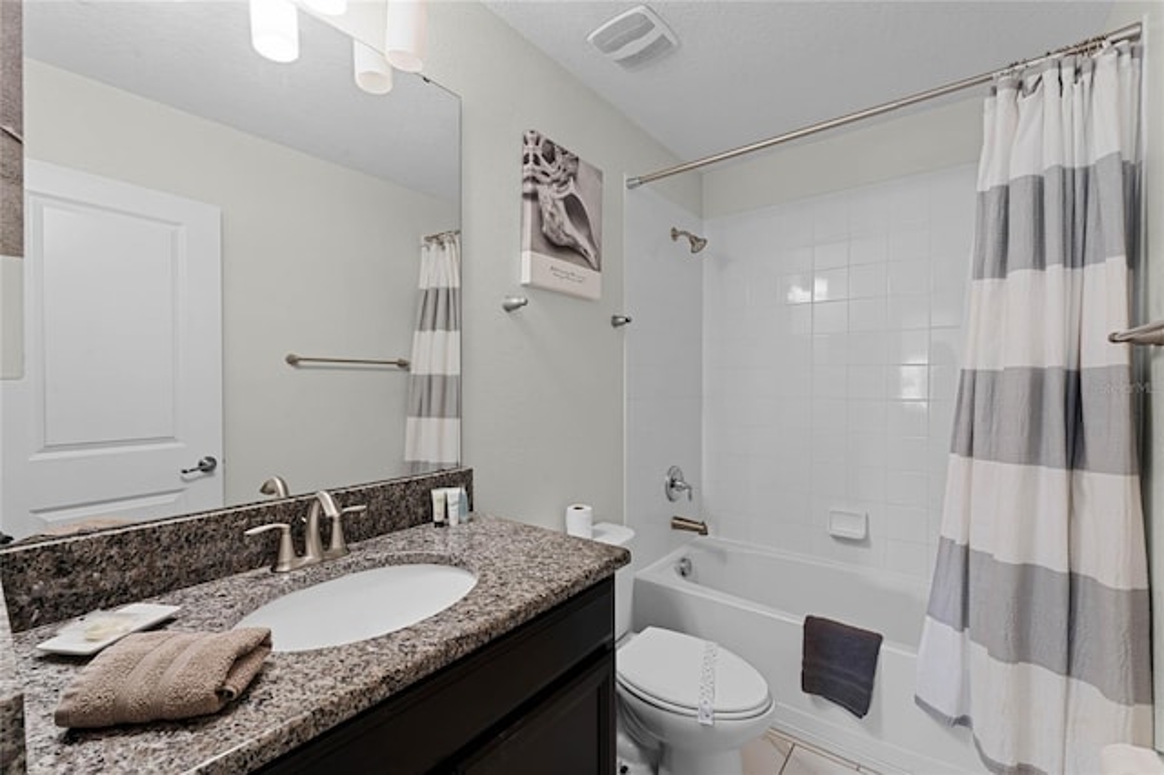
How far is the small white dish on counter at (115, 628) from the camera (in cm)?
70.3
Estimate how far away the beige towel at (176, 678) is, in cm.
53.9
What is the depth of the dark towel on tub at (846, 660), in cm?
174.6
